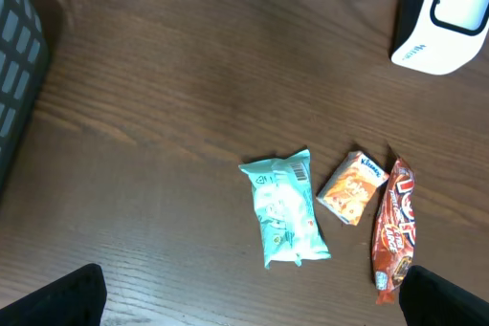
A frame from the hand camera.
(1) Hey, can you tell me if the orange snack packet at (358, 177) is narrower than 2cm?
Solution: no
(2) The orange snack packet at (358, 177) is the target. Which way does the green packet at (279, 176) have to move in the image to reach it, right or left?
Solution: right
